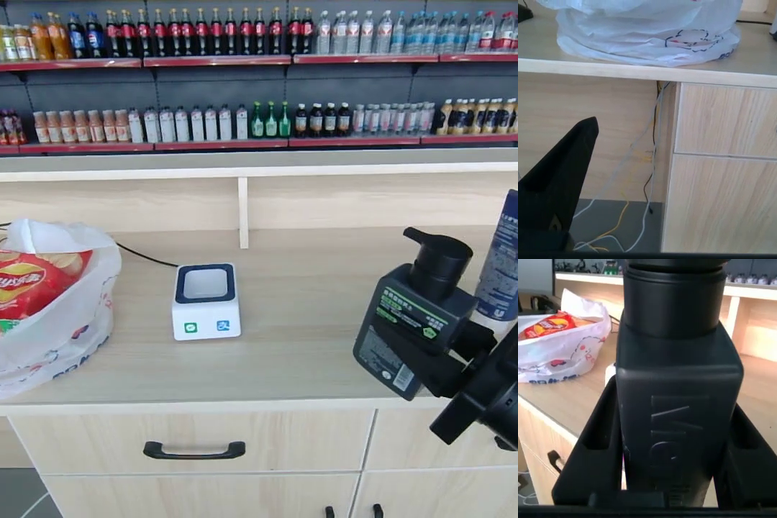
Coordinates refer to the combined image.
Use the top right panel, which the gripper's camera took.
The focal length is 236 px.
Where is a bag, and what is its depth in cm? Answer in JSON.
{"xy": [652, 29], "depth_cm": 28.1}
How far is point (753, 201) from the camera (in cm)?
49.3
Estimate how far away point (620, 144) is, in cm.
101.1
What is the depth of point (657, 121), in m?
0.893
